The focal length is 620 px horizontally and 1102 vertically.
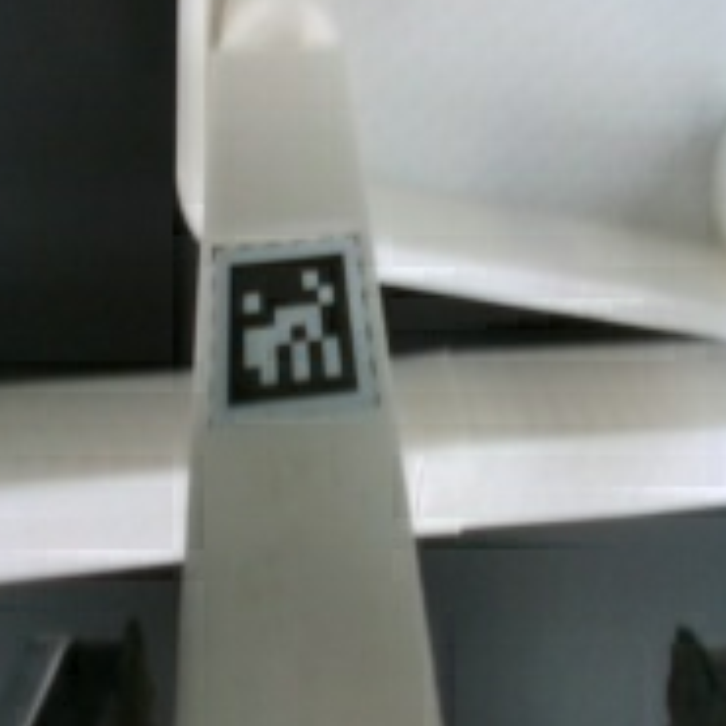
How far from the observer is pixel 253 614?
0.266ft

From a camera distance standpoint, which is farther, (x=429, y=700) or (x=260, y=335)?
(x=260, y=335)

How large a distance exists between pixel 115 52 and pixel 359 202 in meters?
0.098

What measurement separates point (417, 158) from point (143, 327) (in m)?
0.095

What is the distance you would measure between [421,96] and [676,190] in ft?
0.304

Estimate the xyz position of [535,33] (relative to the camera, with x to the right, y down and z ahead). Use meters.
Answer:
(0.053, -0.057, 0.189)

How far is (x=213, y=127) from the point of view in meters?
0.128

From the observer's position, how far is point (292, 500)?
0.089m

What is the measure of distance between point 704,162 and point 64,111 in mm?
205

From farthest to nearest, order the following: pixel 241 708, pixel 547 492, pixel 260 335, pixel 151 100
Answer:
pixel 547 492 → pixel 151 100 → pixel 260 335 → pixel 241 708

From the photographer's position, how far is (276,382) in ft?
0.321

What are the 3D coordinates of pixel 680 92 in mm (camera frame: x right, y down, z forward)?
(103, -49, 201)

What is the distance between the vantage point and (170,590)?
0.791 feet

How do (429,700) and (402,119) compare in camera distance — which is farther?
(402,119)

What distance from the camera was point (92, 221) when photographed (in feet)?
0.632

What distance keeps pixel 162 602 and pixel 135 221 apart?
9.2 cm

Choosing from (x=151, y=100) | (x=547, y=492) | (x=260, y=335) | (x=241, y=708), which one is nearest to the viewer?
(x=241, y=708)

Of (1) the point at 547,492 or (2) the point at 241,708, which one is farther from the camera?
(1) the point at 547,492

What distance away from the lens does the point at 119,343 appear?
20.7 centimetres

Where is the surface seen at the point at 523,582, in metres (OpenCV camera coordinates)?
(0.070, 0.053, 0.268)

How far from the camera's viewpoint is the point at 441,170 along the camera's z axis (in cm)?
19.9

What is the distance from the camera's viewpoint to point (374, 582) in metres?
0.083
